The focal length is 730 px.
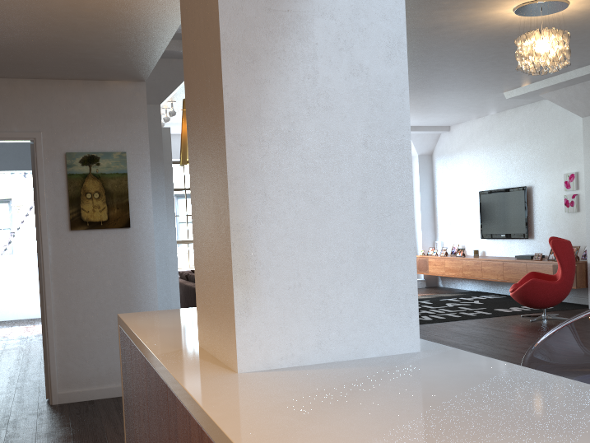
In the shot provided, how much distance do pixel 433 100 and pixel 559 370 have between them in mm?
8637

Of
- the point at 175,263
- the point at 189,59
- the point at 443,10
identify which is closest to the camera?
the point at 189,59

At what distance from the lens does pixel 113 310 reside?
583cm

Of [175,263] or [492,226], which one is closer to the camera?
[175,263]

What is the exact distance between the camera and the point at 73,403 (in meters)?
5.68

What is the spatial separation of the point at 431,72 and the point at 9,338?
6.40 m

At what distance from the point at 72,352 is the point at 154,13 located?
2855 mm

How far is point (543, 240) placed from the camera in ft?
35.8

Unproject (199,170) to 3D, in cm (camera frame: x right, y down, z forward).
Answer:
(-32, -17, 251)

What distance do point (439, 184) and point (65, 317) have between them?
941 cm

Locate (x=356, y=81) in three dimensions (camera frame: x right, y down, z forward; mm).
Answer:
(191, -429, 2263)

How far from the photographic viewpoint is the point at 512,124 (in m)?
11.6

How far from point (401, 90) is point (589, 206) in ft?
26.3

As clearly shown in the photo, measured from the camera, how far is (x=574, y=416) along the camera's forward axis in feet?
4.83

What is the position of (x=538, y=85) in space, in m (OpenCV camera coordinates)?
(3.13, -1.75, 9.34)

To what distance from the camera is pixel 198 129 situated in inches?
98.1

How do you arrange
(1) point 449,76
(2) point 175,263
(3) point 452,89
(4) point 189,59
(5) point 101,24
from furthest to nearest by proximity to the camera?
(3) point 452,89
(1) point 449,76
(2) point 175,263
(5) point 101,24
(4) point 189,59

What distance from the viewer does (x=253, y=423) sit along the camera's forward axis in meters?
1.56

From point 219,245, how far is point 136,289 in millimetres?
3786

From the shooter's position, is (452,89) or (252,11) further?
(452,89)

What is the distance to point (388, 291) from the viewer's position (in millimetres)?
2282

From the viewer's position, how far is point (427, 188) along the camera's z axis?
46.0 feet

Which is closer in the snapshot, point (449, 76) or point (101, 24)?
point (101, 24)
